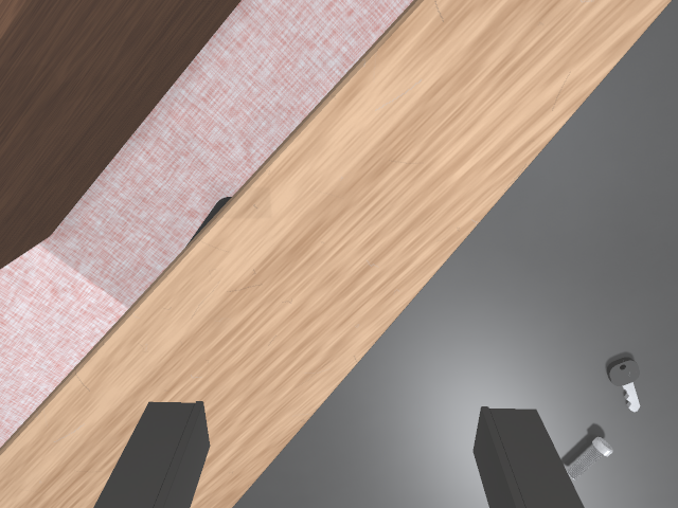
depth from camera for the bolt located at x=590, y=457 32.8 centimeters.
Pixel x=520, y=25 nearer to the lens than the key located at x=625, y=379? Yep.
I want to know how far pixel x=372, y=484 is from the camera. 34.2 centimeters.
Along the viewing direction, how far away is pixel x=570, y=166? 25.8 centimeters.
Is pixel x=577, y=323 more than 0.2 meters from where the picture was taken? Yep.
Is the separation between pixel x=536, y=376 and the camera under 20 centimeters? Nope.
